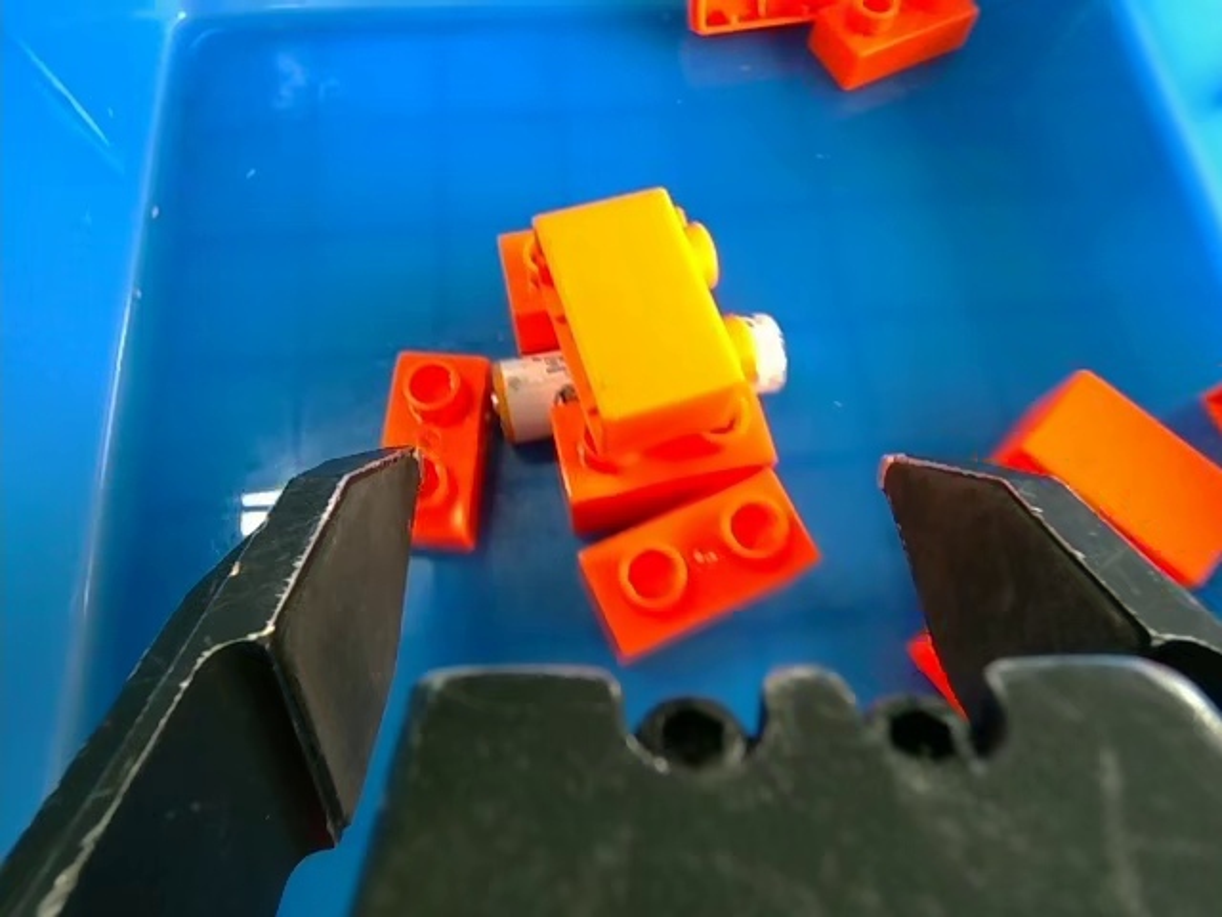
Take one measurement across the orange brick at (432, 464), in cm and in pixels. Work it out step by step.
True span ~ 3.1 cm
Endpoints: (424, 547), (443, 353)
Span in the image = sqrt((443 - 424)**2 + (547 - 353)**2) = 195 px
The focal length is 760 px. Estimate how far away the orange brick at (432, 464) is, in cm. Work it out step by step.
Depth = focal length * true span / span in the image = 760 * 3.1 / 195 = 12.1 cm
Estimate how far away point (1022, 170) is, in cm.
15.2
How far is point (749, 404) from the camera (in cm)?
10.9
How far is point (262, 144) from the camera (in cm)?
15.4
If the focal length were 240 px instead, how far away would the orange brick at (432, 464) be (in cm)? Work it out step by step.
Depth = focal length * true span / span in the image = 240 * 3.1 / 195 = 3.8 cm
